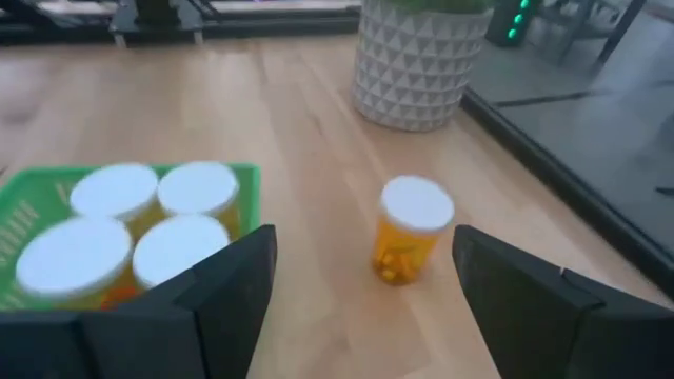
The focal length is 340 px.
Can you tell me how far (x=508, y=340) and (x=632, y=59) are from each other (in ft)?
15.085

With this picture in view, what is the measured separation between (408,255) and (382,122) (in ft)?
0.663

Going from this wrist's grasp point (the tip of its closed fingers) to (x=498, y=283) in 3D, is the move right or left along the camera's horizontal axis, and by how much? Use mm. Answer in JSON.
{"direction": "right", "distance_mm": 29}

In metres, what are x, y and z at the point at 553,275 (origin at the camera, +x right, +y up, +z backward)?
(0.046, -0.018, -0.071)

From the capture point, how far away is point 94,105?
37.5cm

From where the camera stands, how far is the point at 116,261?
6.25 inches

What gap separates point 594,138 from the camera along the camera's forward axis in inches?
89.48

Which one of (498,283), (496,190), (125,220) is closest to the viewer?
(498,283)

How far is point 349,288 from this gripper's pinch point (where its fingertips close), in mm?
138

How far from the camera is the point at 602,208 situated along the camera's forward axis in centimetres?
29.8

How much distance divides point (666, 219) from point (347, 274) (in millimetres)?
2267

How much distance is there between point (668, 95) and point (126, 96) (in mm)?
3964

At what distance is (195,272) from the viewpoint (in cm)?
7.1

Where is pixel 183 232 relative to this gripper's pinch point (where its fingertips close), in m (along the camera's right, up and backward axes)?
(-0.088, -0.004, -0.067)

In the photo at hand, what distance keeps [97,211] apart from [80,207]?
0.011 metres

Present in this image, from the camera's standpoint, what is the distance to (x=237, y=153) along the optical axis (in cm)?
33.5

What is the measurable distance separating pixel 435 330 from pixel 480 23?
0.272 meters

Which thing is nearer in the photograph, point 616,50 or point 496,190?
point 496,190

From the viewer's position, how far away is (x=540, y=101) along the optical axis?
2.587 metres

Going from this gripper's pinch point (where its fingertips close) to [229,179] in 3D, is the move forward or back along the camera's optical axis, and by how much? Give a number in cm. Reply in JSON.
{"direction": "forward", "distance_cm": 10.0}

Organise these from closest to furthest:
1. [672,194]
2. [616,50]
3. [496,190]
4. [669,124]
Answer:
[496,190] → [672,194] → [669,124] → [616,50]

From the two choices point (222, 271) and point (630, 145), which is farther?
point (630, 145)

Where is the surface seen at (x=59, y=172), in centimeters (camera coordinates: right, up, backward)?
(-17.9, 1.1, -22.0)

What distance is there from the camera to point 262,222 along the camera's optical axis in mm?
274

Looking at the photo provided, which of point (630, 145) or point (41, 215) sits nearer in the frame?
point (41, 215)

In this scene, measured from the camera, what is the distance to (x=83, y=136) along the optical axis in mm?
334

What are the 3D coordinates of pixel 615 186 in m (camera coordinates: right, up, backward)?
(1.584, 0.013, -1.909)
